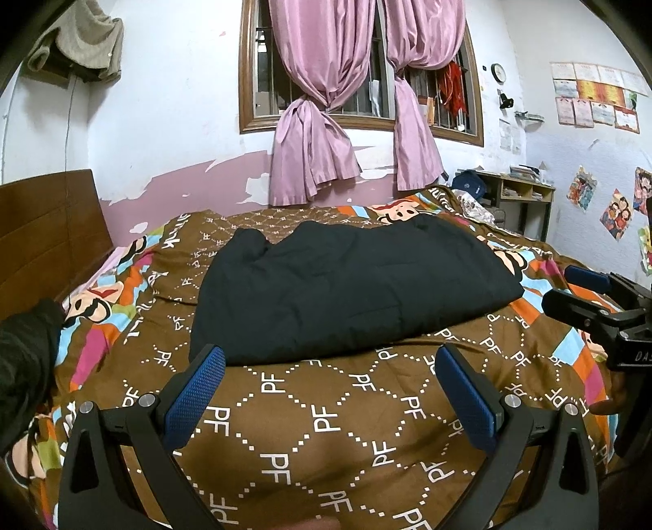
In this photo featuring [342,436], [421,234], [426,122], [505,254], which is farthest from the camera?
[426,122]

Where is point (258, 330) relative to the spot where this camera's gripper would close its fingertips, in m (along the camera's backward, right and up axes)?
(-0.178, -0.088, -0.042)

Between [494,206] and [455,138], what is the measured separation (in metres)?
0.544

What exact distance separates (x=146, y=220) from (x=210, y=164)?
0.426m

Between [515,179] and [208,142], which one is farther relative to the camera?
[515,179]

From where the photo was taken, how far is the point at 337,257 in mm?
414

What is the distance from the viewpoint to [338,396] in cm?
29.7

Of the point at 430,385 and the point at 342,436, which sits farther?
the point at 430,385

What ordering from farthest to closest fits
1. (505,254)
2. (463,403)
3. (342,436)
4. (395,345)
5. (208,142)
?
(208,142)
(505,254)
(395,345)
(342,436)
(463,403)

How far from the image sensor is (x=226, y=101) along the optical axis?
2.989 ft

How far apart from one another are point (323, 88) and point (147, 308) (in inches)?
47.07

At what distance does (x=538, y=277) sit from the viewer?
22.44 inches

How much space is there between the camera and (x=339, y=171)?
117.1cm

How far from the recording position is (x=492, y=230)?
94.8cm

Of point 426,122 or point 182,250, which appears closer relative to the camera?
point 182,250

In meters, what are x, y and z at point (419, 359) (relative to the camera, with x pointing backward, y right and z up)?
(-0.355, 0.145, -0.139)

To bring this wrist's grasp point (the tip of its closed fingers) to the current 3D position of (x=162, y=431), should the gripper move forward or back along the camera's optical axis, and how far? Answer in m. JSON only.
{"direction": "back", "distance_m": 0.074}

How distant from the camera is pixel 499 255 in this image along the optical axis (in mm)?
685

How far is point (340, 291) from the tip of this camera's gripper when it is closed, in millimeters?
224

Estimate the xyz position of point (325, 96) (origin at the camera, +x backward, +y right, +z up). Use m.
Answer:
(-1.045, -0.006, 0.874)

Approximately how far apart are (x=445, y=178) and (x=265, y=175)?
1.126 metres

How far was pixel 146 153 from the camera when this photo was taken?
0.861 meters

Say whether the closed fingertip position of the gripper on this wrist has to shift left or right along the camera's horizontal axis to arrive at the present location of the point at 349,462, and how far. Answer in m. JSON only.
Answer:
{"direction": "right", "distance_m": 0.026}

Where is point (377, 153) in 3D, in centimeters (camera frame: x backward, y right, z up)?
(-127.0, 28.3, 64.8)

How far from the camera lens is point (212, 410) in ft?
0.806

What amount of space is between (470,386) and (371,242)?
387 millimetres

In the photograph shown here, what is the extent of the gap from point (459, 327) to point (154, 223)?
1297mm
